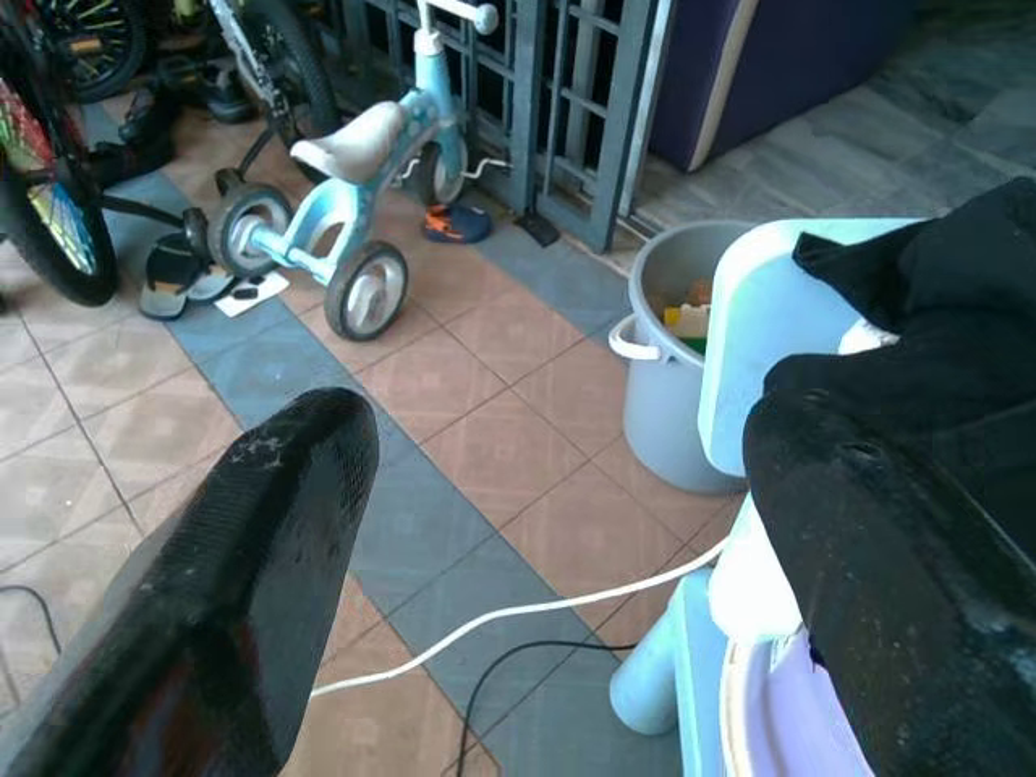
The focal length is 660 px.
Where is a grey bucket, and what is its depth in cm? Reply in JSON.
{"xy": [664, 387], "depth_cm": 84.9}
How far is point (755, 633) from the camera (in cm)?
33.2
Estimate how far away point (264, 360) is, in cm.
111.7
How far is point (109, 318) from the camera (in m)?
1.159
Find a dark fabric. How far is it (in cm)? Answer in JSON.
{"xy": [947, 282], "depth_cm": 27.9}
